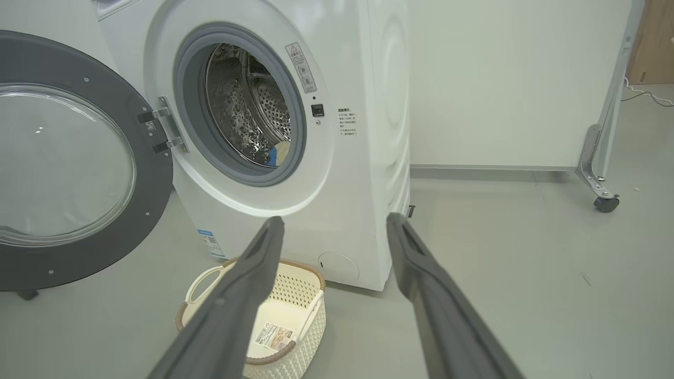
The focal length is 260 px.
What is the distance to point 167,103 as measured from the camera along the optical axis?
1.918 feet

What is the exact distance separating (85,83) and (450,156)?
1.100m

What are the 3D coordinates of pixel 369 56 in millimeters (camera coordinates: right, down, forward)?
(53, -203, 399)

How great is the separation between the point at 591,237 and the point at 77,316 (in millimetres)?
1506

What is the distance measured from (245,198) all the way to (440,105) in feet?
2.526

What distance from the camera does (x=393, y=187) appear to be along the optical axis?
2.061 feet

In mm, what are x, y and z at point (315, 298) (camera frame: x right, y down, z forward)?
(-36, 206, 483)

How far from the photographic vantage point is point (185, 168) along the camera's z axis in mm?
658

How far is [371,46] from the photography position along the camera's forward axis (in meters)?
0.401

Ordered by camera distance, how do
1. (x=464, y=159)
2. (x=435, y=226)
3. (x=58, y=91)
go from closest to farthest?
(x=58, y=91) → (x=435, y=226) → (x=464, y=159)

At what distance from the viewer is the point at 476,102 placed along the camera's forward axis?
36.39 inches

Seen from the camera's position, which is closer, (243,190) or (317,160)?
(317,160)

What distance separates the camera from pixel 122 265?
92.7 cm

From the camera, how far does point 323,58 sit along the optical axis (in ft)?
1.291

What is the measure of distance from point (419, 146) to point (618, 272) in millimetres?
696

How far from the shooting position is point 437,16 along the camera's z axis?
834 millimetres

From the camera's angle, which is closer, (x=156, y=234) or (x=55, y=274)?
(x=55, y=274)

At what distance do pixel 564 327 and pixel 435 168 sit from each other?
76.2 cm

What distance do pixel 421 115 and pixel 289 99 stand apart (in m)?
0.695

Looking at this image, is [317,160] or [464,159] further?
[464,159]

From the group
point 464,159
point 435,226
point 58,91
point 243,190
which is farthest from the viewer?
point 464,159

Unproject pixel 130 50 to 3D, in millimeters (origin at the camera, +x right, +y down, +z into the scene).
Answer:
(-423, -285, 522)

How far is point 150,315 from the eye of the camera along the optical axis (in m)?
0.704
